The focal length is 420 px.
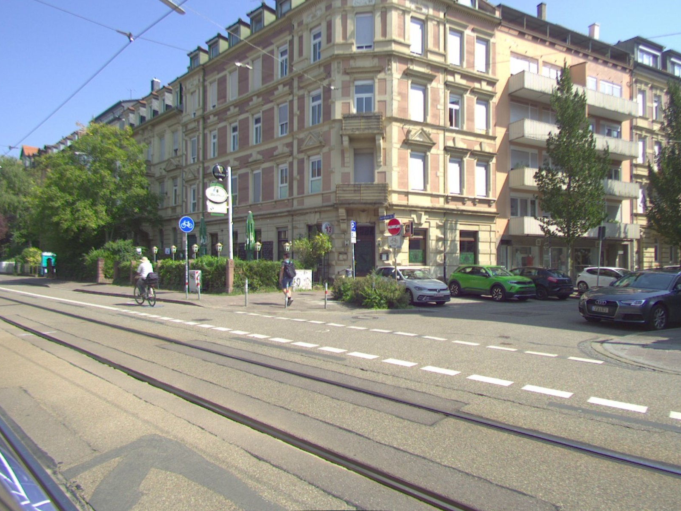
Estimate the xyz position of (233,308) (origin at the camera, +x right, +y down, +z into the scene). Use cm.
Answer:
(-367, 178, 1462)

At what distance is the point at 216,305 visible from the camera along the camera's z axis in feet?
50.1

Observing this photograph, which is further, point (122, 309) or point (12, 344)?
point (122, 309)

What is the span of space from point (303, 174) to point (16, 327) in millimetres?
16012

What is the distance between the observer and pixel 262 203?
2658cm

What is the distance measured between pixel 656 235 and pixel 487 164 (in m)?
17.5

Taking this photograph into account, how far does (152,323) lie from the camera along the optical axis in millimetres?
10909

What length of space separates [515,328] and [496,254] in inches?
623

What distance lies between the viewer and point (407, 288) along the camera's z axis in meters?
14.6

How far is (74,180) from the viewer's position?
95.8 ft

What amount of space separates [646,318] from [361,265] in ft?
45.5

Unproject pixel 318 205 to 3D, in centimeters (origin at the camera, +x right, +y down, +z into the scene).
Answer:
(-121, -266, 2306)

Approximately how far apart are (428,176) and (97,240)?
25.6m

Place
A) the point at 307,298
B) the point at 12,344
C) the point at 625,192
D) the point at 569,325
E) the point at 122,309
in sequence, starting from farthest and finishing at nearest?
the point at 625,192 → the point at 307,298 → the point at 122,309 → the point at 569,325 → the point at 12,344

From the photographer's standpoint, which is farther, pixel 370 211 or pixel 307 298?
pixel 370 211

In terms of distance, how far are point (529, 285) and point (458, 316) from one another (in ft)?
21.4

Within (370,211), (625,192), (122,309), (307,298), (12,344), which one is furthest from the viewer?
(625,192)

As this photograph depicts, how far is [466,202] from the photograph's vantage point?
2404 cm

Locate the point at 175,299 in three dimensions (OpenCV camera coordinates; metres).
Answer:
(-6.62, 1.72, 17.19)

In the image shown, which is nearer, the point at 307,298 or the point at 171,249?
the point at 307,298

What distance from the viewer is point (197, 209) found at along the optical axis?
31.9 meters

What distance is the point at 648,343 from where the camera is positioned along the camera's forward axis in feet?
26.8

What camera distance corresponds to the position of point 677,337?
8.68 m
